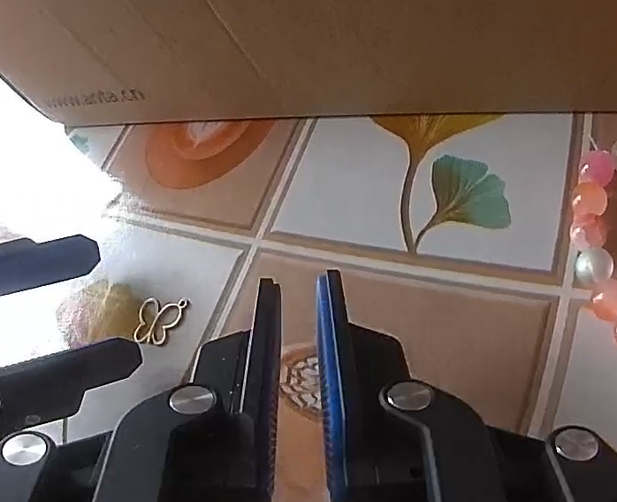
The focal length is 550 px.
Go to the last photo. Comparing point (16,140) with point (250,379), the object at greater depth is point (16,140).
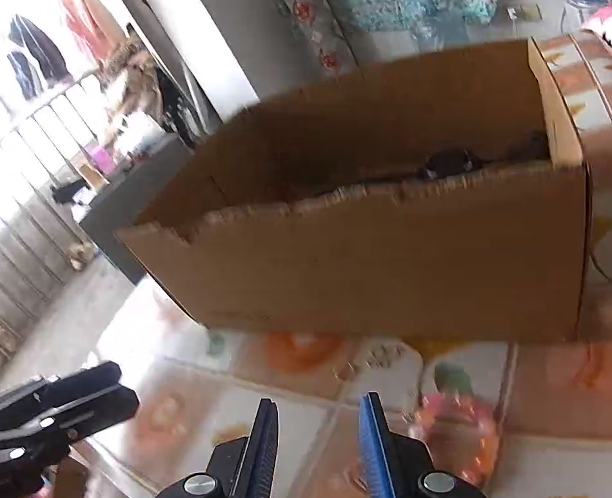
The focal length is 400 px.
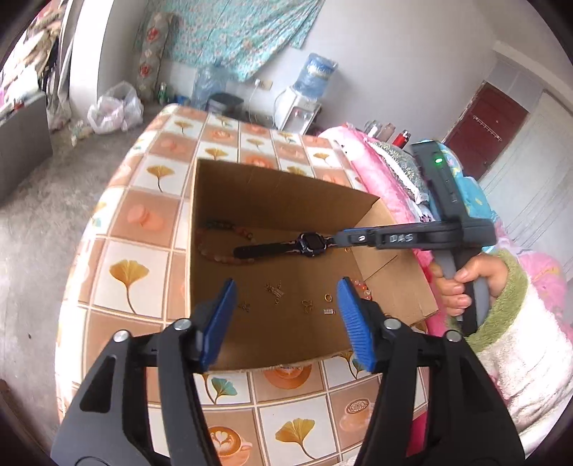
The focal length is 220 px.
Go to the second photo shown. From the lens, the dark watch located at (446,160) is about 33.7 cm away.
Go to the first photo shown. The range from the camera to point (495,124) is 15.9 cm.
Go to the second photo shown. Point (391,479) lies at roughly 7.4 cm from the camera.
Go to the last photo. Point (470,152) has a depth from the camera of 197.5 cm.
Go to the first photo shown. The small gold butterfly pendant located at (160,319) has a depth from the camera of 18.1 cm.
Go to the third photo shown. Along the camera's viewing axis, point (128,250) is 23.2 cm out.
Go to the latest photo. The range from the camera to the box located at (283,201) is 32.4 cm.
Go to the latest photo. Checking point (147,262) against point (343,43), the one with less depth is point (147,262).
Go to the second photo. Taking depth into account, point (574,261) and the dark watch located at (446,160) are 21.3 cm apart.
